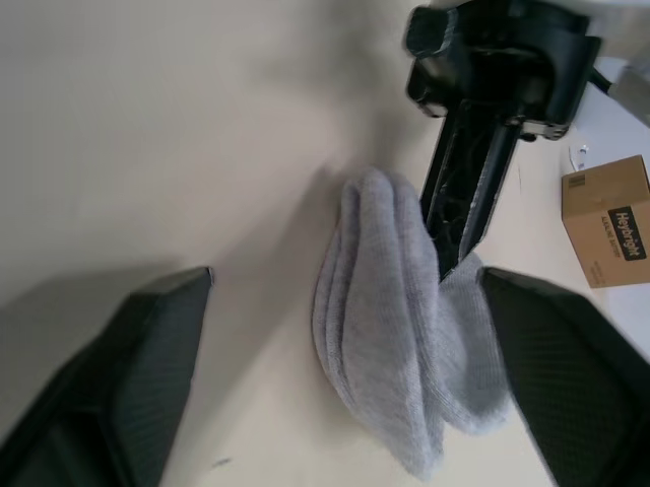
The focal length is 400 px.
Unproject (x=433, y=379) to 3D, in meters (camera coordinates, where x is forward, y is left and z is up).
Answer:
(0.114, -0.031, -0.040)

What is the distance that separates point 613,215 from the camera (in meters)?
0.48

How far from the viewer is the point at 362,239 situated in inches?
5.21

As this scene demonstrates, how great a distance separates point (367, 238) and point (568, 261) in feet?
1.43

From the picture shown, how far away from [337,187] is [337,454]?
96 mm

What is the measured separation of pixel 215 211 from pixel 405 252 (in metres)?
0.06

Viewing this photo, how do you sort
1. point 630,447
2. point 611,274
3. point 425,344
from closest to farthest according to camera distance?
point 630,447 → point 425,344 → point 611,274

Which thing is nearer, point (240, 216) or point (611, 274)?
point (240, 216)

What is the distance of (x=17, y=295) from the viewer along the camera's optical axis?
0.08m

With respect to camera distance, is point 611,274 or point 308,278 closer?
point 308,278

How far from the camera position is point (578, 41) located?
4.86 inches

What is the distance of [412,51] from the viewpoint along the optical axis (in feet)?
0.41

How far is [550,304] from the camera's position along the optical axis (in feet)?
0.24

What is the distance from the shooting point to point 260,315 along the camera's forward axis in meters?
0.12

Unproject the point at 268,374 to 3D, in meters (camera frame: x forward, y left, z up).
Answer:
(0.117, 0.017, -0.039)

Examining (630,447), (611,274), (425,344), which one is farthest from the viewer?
(611,274)

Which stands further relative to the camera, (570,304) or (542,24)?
(542,24)

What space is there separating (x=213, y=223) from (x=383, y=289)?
0.05m

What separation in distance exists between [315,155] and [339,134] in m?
0.02

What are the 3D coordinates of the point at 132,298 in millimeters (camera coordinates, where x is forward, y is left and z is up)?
(73, 36, -11)

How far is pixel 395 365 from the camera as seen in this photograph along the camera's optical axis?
11.1 centimetres

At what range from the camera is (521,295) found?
0.272 feet
